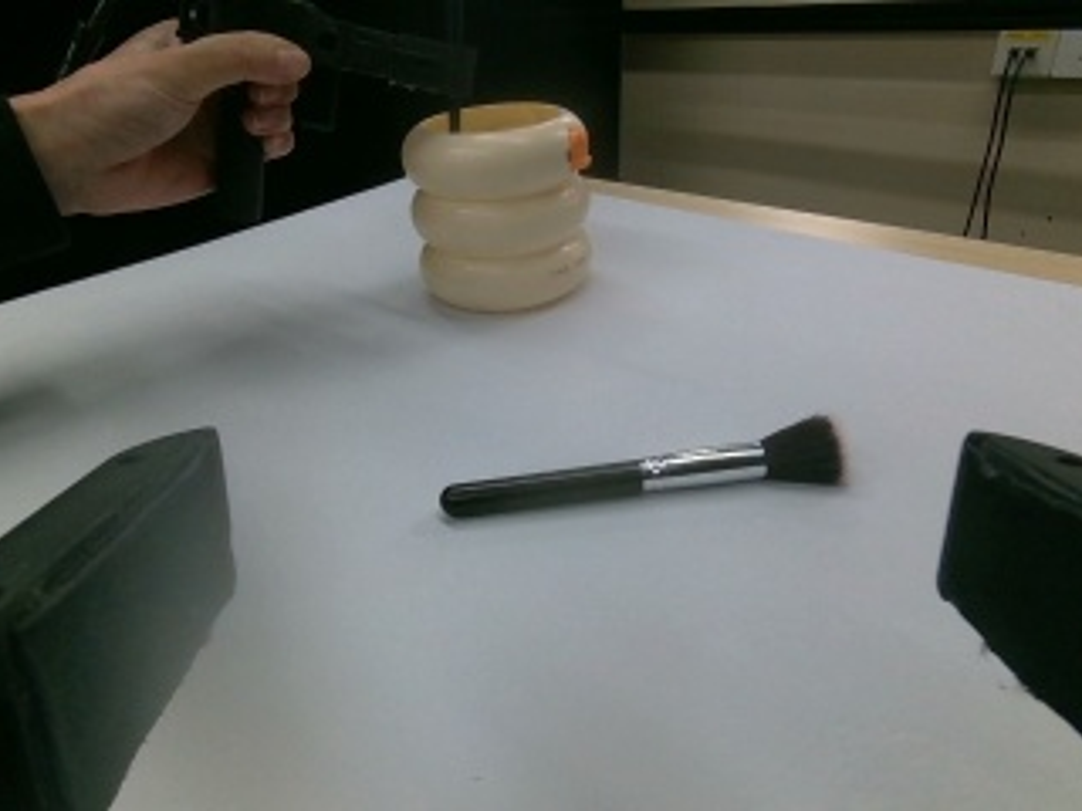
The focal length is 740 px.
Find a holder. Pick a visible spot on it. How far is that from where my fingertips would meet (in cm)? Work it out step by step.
Where the fingertips would meet: at (574, 448), depth: about 11.2 cm
Holder: at (502, 207), depth: about 38.2 cm
Ahead = object depth - fingertip depth = 38.2 - 11.2 = 27.0 cm
Right of the fingertips: about -1.6 cm
Down from the fingertips: about -10.9 cm
Total distance = sqrt(ahead^2 + right^2 + down^2) = sqrt(27.0^2 + (-1.6)^2 + (-10.9)^2) = 29.2 cm
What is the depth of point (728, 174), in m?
1.663
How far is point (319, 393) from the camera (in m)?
0.361
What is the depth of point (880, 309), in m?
0.380
